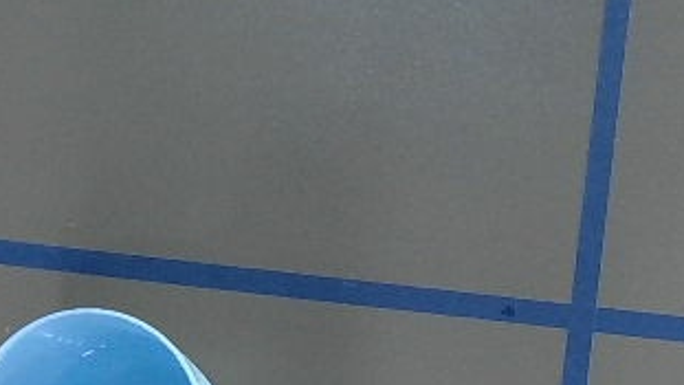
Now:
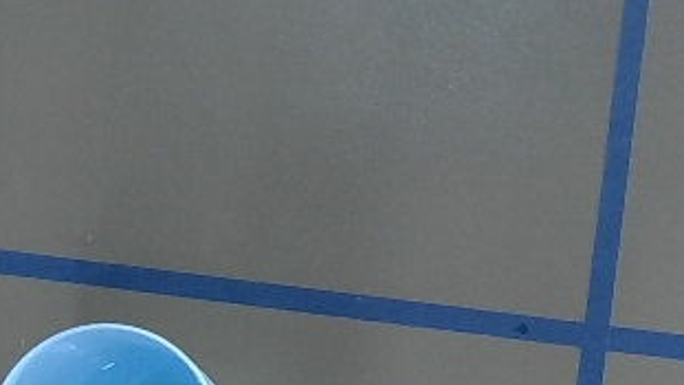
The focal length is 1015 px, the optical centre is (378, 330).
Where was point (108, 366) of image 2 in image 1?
[90, 352]
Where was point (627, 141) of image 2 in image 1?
[612, 122]
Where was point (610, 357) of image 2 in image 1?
[596, 338]
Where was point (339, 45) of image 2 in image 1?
[322, 27]
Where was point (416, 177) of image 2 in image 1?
[400, 159]
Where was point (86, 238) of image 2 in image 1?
[70, 225]
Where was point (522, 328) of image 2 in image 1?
[508, 311]
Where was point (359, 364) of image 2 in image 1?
[345, 348]
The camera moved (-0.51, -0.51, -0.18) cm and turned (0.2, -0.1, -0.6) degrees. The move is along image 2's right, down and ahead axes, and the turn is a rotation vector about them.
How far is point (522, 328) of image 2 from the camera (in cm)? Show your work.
Match in image 1: (508, 311)
Lens distortion: small
Corrected for the turn = (508, 311) rotated by (-0.2, 0.1, 0.6) degrees = (510, 316)
Parallax in x = 510 - 522 = -12 px
Pixels from centre = 510 - 378 = 132 px
Depth = (focal length * move right - pixels from centre * move ahead) / parallax = (1015 * (-0.51) - 132 * (-0.18)) / (-12) = (-517.65 - (-23.76)) / (-12) = -493.89 / (-12) = 41.2 cm
